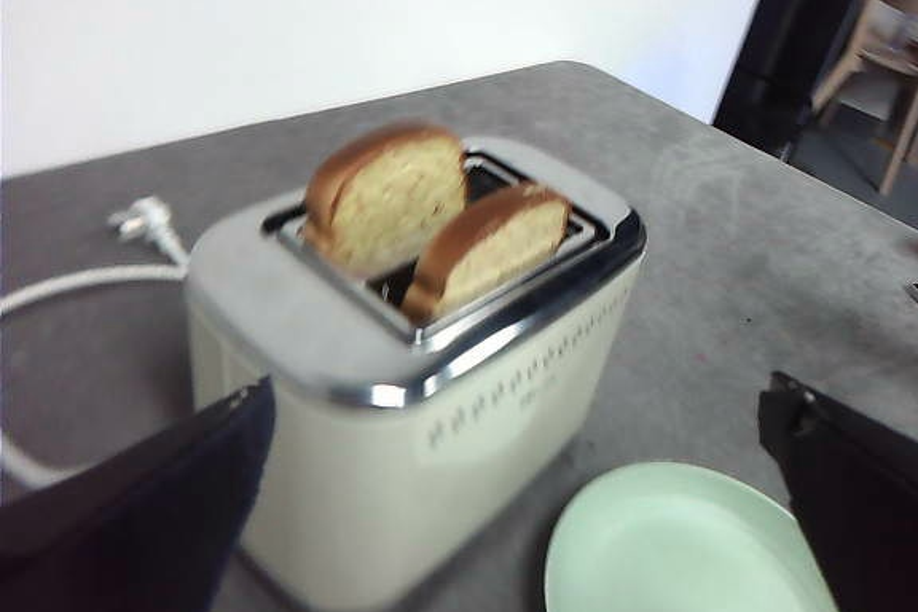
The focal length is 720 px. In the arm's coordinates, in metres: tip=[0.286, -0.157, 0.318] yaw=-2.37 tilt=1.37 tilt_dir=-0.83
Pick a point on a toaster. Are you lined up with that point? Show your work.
Toaster: pixel (416, 427)
Where the gripper would land, going straight down: below the image
Gap right in the image: about -0.024 m
Gap up in the image: about 0.128 m
Image right, in the arm's axes = (cos(yaw), sin(yaw)) = (cos(-2.37), sin(-2.37)) = (-0.717, -0.697)
Image up, in the arm's axes = (-sin(yaw), cos(yaw)) = (0.697, -0.717)
Move = gap right * image right + gap up * image up = -0.024 * (-0.717, -0.697) + 0.128 * (0.697, -0.717) = (0.106, -0.075) m
Target = tip + move = (0.286, -0.157) + (0.106, -0.075) = (0.392, -0.232) m
Length of the move = sqrt(0.106^2 + (-0.075)^2) = 0.130 m
Lined up (within 0.02 m)? 0.130 >= 0.02, so no
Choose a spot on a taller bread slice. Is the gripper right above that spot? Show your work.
Taller bread slice: pixel (386, 200)
Where the gripper would land, going straight down: below the image
Gap right in the image: about -0.059 m
Gap up in the image: about 0.247 m
Image right, in the arm's axes = (cos(yaw), sin(yaw)) = (cos(-2.37), sin(-2.37)) = (-0.717, -0.697)
Image up, in the arm's axes = (-sin(yaw), cos(yaw)) = (0.697, -0.717)
Move = gap right * image right + gap up * image up = -0.059 * (-0.717, -0.697) + 0.247 * (0.697, -0.717) = (0.214, -0.136) m
Target = tip + move = (0.286, -0.157) + (0.214, -0.136) = (0.500, -0.293) m
Length of the move = sqrt(0.214^2 + (-0.136)^2) = 0.254 m
Lined up (within 0.02 m)? 0.254 >= 0.02, so no
